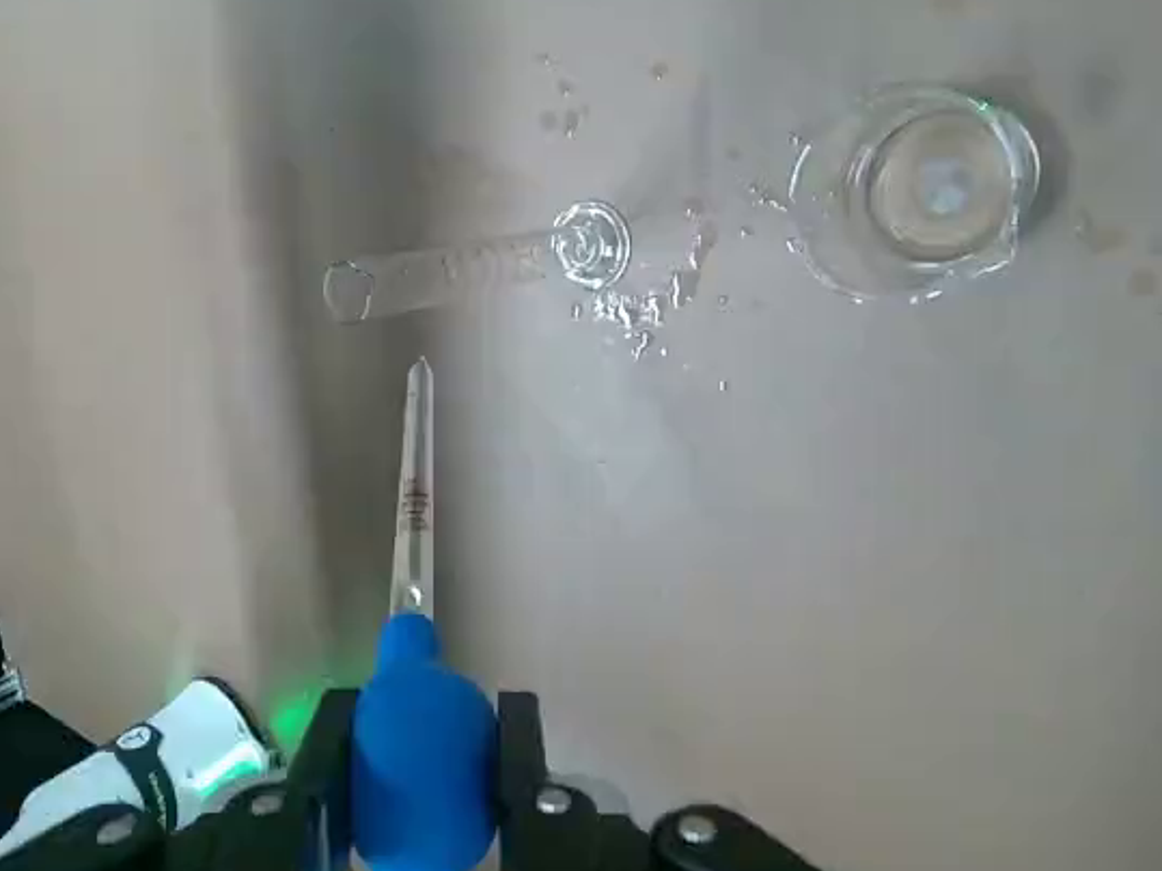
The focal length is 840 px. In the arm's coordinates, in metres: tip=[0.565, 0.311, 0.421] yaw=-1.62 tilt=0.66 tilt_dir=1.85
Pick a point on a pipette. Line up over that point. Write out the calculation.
Pipette: at (419, 749)
Where the gripper would land: (901, 345)
Gap right in the picture ≈ 0.013 m (as if seen from straight overhead; perspective puts the point's pixel left of the landing spot)
Gap up in the picture ≈ 0.014 m (as if seen from straight overhead; perspective puts the point's pixel below the landing spot)
Picture right, in the arm's axes = (cos(yaw), sin(yaw)) = (cos(-1.62), sin(-1.62)) = (-0.049, -0.999)
Picture up, in the arm's axes = (-sin(yaw), cos(yaw)) = (0.999, -0.049)
Move = gap right × picture right + gap up × picture up = 0.013 × (-0.049, -0.999) + 0.014 × (0.999, -0.049) = (0.013, -0.014) m
Goal = tip + move = (0.565, 0.311) + (0.013, -0.014) = (0.578, 0.297) m
Distance to move = √(0.013² + (-0.014)²) = 0.019 m
Lined up before moving (within 0.02 m)? 0.019 < 0.02, so yes
